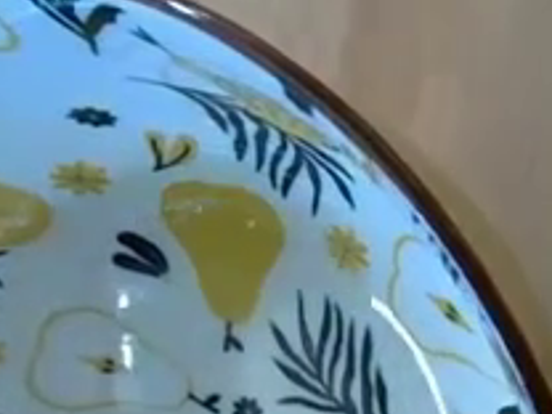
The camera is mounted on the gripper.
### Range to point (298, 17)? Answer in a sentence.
The depth is 6.7 inches.

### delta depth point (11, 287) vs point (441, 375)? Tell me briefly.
Around 0.9 inches deeper.

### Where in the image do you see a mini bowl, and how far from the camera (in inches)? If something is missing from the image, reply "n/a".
(104, 327), 5.8 inches

